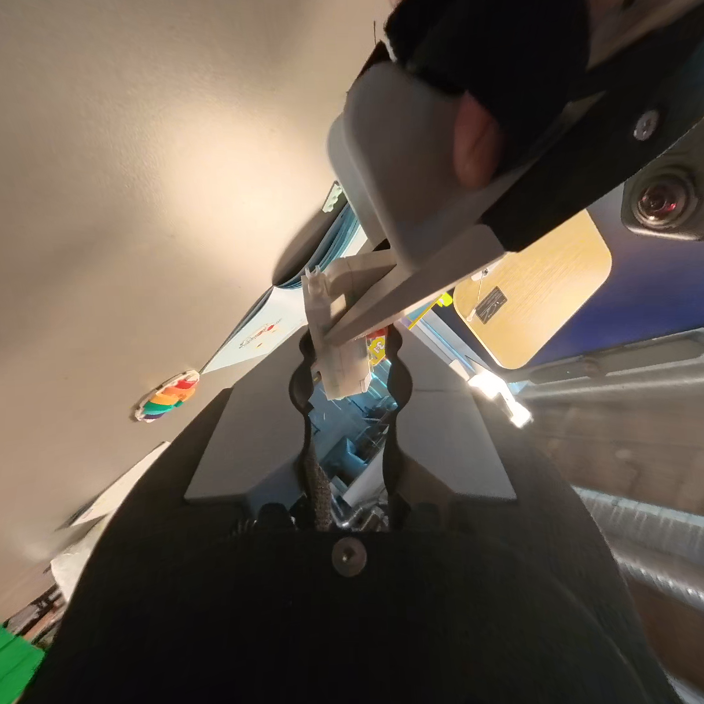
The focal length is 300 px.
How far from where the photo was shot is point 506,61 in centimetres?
6.7

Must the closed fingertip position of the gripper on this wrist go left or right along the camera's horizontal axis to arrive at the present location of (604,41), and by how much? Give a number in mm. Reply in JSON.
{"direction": "right", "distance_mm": 62}

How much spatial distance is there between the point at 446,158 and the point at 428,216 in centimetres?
1.4

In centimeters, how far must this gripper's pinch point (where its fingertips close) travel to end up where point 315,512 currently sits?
120.6

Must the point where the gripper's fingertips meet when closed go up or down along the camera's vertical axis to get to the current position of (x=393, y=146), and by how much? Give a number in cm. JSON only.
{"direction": "up", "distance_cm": 4.1}

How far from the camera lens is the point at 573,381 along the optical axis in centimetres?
312.7

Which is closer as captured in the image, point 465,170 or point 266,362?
point 465,170

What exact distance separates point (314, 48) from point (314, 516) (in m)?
1.323

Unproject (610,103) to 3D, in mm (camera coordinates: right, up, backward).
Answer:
(60, 58, -69)

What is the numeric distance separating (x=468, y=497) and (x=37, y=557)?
550mm

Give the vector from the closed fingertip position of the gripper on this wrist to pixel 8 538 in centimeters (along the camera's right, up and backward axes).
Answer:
(-29.9, -17.6, -10.4)

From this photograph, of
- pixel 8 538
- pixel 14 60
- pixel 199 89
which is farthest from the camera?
pixel 8 538

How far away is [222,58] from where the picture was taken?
0.329 feet

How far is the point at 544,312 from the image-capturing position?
2.026 feet

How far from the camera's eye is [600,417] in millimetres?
2981

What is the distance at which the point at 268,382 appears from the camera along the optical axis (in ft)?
0.315

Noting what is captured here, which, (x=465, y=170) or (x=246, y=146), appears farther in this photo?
(x=246, y=146)

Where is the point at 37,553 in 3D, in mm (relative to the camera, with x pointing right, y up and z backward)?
(-368, -236, -346)

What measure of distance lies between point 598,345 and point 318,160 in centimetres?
204.2

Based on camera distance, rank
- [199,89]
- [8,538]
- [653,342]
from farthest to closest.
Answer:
[653,342] > [8,538] > [199,89]

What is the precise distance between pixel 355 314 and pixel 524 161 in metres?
0.063

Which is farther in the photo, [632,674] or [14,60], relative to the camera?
[14,60]

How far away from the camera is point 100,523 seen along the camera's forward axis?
1.396ft

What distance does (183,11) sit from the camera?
84 millimetres

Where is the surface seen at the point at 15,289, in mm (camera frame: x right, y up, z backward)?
(-120, 22, -105)

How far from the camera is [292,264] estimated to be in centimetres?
28.0

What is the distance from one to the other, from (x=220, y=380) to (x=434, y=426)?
0.367m
